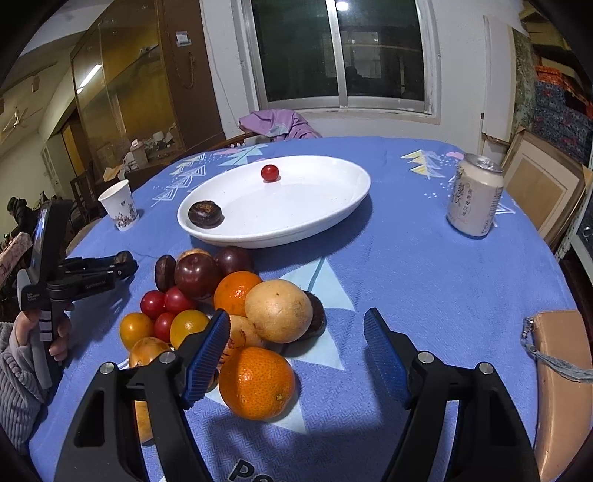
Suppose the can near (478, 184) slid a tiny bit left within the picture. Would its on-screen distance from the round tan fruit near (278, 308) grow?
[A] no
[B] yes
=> [A]
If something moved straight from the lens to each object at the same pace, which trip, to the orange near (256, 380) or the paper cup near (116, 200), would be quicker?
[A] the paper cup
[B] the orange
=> [B]
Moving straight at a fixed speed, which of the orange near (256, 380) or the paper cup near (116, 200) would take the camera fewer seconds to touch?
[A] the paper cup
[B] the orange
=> [B]
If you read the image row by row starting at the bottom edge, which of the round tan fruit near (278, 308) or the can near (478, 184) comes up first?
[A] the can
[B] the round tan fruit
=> [B]
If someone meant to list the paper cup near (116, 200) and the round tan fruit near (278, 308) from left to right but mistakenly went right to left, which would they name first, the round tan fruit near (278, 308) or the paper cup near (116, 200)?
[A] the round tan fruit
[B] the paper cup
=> [A]
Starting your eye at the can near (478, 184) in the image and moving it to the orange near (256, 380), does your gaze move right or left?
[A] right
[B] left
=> [B]
